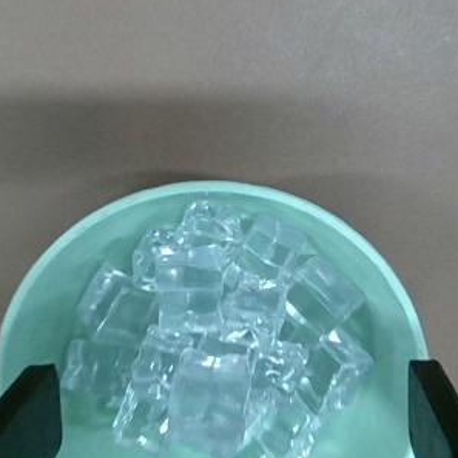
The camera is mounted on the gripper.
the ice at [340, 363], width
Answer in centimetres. 2.0 centimetres or so.
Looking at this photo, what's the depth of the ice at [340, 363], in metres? Close to 0.203 metres.
